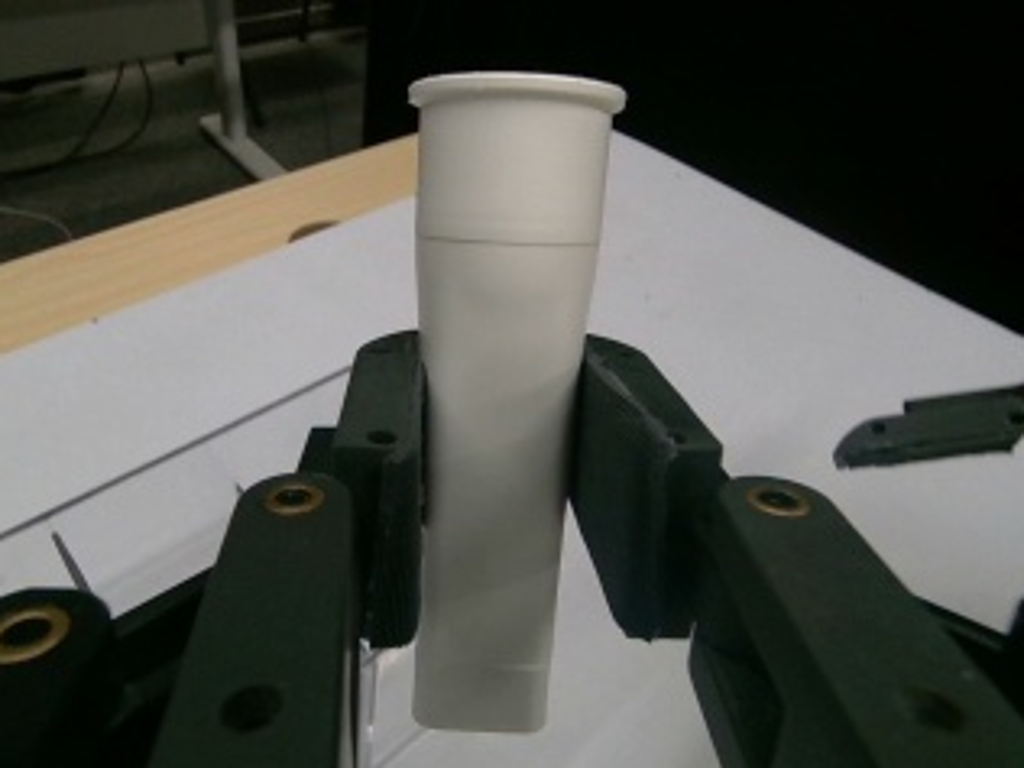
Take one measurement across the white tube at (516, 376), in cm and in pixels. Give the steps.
Real size ≈ 9.2 cm
Opposite edges: (516, 72), (516, 730)
Apparent size = 730 - 72 = 658 px
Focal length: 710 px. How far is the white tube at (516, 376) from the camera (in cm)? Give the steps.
Depth = focal length * real size / apparent size = 710 * 9.2 / 658 = 9.9 cm
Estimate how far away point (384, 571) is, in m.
0.08
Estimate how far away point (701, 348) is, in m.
0.36
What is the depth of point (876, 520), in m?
0.30
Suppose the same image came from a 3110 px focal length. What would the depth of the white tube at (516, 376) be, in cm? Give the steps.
Depth = focal length * real size / apparent size = 3110 * 9.2 / 658 = 43.5 cm
